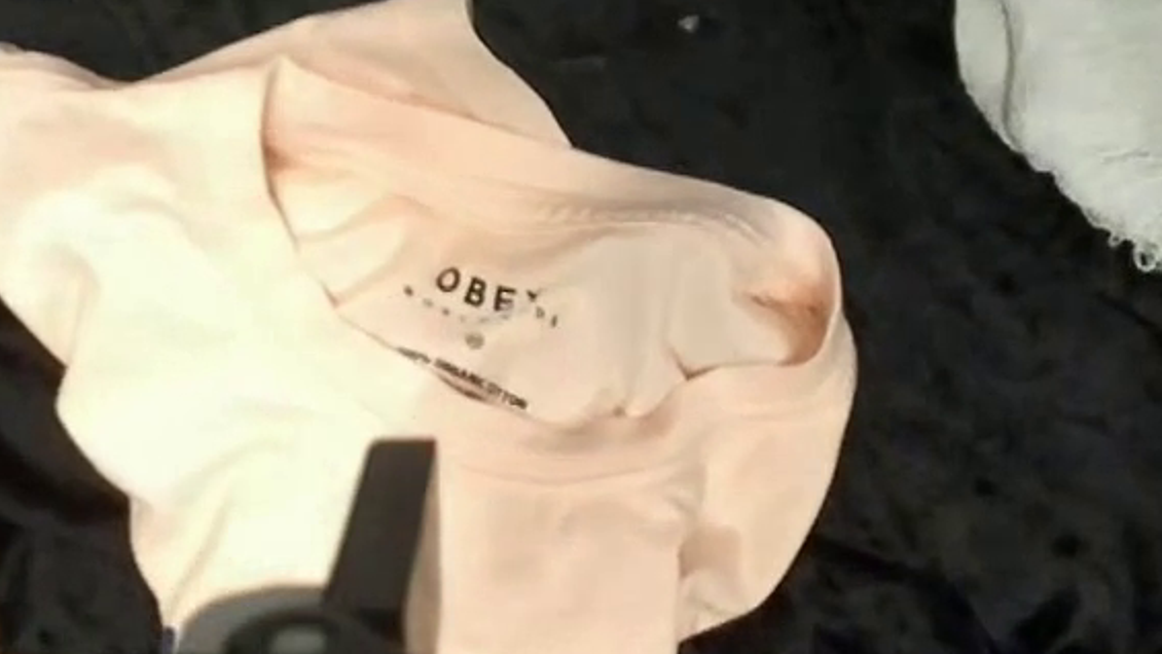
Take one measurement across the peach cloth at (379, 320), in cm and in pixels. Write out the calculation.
True size ≈ 16.9 cm
Edges: (178, 625), (531, 92)
Size in pixels = sqrt((531 - 178)^2 + (625 - 92)^2) = 639 px
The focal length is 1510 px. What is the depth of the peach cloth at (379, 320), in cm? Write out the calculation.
Distance = focal length * true size / size in pixels = 1510 * 16.9 / 639 = 39.9 cm
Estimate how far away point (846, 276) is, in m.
0.39
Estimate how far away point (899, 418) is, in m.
0.40
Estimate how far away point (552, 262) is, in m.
0.37
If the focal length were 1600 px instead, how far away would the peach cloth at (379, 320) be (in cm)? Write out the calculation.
Distance = focal length * true size / size in pixels = 1600 * 16.9 / 639 = 42.3 cm
